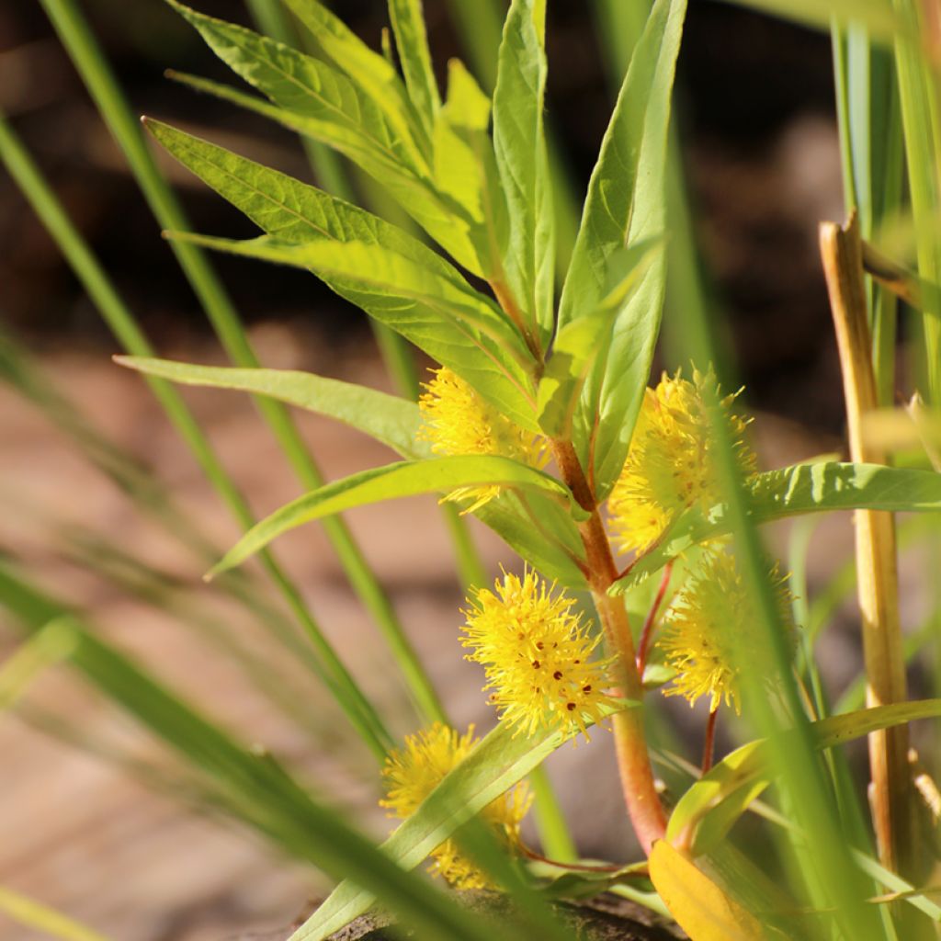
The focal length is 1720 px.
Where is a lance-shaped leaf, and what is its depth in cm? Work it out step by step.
Position in the image: (397, 436)
Endpoints: (115, 357), (582, 549)
Size in the image = √((582 − 115)² + (549 − 357)²) = 505 px
Real size ≈ 9.4 cm
Depth = focal length × real size / size in the image = 1720 × 9.4 / 505 = 32.0 cm
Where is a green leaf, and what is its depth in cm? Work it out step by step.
Position in the image: (416, 310)
Endpoints: (170, 233), (532, 380)
Size in the image = √((532 − 170)² + (380 − 233)²) = 391 px
Real size ≈ 6.9 cm
Depth = focal length × real size / size in the image = 1720 × 6.9 / 391 = 30.4 cm
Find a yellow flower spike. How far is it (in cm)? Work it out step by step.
Position in the image: (672, 461)
Endpoints: (625, 551), (713, 377)
Size in the image = √((713 − 625)² + (551 − 377)²) = 195 px
Real size ≈ 3.6 cm
Depth = focal length × real size / size in the image = 1720 × 3.6 / 195 = 31.8 cm
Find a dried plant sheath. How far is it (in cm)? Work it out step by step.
Position in the image: (871, 549)
Endpoints: (844, 230), (904, 869)
Size in the image = √((904 − 844)² + (869 − 230)²) = 642 px
Real size ≈ 13.3 cm
Depth = focal length × real size / size in the image = 1720 × 13.3 / 642 = 35.6 cm
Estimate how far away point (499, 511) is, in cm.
32.1
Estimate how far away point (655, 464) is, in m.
0.312
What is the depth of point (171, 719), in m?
0.234
